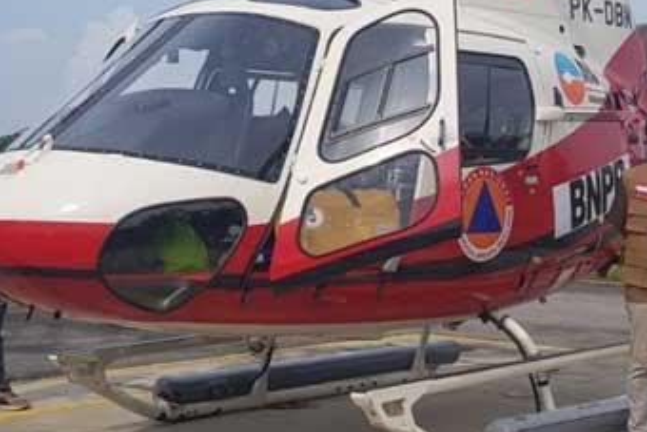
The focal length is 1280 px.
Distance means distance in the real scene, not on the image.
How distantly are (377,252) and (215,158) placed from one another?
952 millimetres

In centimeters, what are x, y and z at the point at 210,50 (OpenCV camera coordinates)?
(-59, -86, 661)

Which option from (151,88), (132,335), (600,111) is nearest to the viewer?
(151,88)

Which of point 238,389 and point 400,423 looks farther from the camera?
point 238,389

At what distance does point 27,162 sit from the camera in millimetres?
6237

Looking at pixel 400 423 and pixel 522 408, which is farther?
pixel 522 408

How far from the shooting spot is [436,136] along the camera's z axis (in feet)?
21.6

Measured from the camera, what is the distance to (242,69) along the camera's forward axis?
653 cm

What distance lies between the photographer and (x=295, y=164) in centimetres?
630

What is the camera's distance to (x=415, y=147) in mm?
6513

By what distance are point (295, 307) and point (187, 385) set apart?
1943 millimetres

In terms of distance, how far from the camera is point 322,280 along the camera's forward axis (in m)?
6.37

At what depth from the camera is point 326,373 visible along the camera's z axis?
8.90 metres

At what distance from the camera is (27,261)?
5.87 metres

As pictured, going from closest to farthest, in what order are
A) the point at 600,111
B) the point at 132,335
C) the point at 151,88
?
the point at 151,88
the point at 600,111
the point at 132,335

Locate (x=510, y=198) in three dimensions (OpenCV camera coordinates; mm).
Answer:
(1033, -95, 7087)

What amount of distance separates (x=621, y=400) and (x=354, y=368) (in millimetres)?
2199

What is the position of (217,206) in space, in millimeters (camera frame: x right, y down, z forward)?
(-499, -45, 6059)

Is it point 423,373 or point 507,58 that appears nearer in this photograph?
point 507,58

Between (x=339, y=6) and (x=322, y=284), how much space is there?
155cm

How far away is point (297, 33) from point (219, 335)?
161 centimetres

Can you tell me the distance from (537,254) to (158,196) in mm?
2481

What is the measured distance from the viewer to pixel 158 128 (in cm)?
624
